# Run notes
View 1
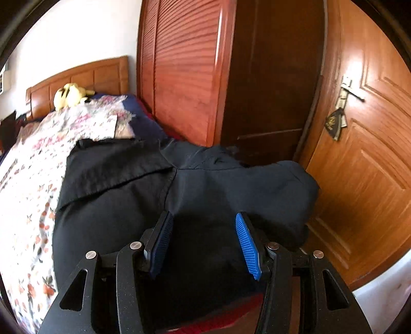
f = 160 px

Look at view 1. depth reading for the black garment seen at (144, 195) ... 14.8 centimeters
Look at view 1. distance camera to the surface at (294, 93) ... 52.4 centimeters
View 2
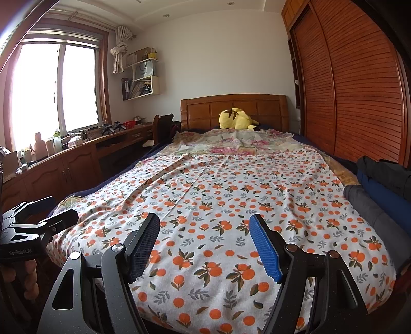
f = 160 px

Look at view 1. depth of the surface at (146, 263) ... 6.5 centimeters
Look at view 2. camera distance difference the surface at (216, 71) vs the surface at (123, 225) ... 151.9 centimeters
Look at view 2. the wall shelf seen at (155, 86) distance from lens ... 207.6 centimeters
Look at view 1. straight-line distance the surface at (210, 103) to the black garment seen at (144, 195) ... 35.6 centimeters
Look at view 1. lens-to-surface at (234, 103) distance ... 40.1 centimeters
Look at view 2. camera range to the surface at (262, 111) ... 193.9 centimeters
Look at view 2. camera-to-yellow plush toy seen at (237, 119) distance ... 179.5 centimeters
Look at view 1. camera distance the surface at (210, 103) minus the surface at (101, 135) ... -23.0 centimeters
